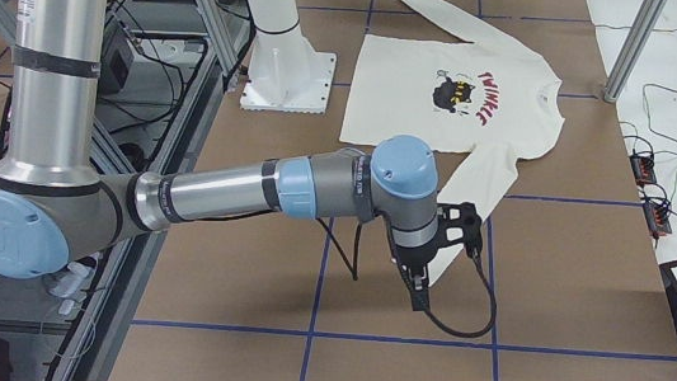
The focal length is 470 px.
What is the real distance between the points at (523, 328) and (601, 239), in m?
0.319
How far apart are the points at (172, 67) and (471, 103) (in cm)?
194.7
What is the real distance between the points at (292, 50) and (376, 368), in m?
0.891
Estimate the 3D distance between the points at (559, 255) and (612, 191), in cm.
26.4
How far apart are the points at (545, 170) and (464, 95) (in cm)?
35.5
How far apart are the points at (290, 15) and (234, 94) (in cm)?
33.8
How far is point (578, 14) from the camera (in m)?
1.714
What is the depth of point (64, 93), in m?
0.566
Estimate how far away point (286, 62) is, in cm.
134.6
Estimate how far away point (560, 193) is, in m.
1.245
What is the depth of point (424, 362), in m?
0.989
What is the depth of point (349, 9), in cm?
171.5
